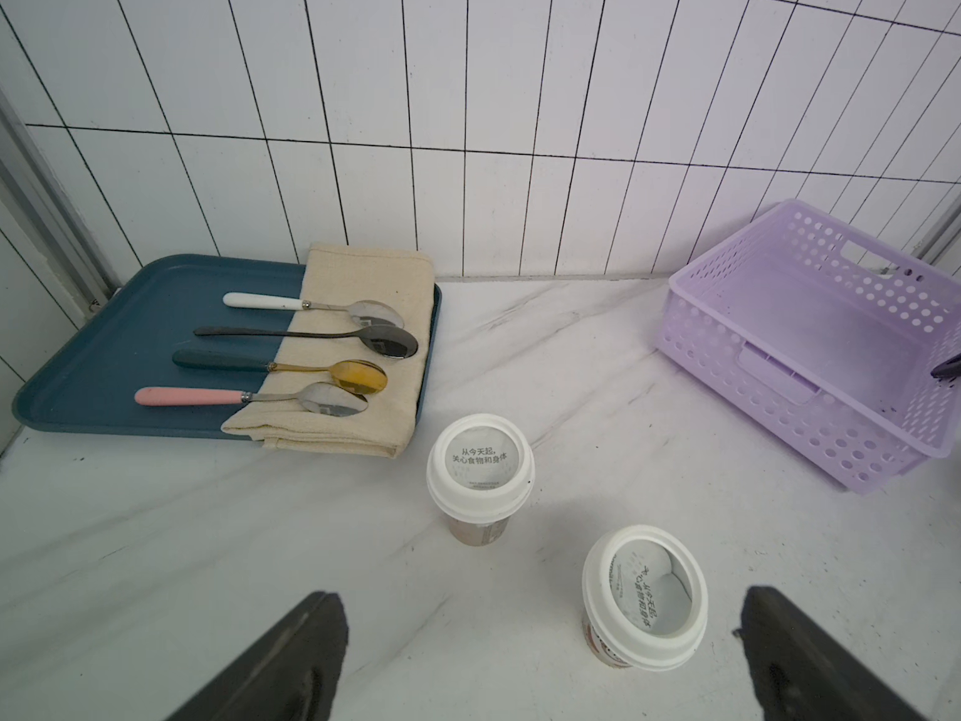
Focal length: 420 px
Operator: How far am I from the beige woven cloth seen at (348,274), measured at the fingertips?
Robot: 438 millimeters
Operator: Teleop check — nudging the hand 200 millimeters forward, would it still be short of the white-lidded yogurt cup seen at (641,579)? Yes or no?
Robot: no
Operator: Does the TCP fall short of the dark blue tray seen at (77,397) after 300 millimeters along its heading? Yes or no?
Robot: no
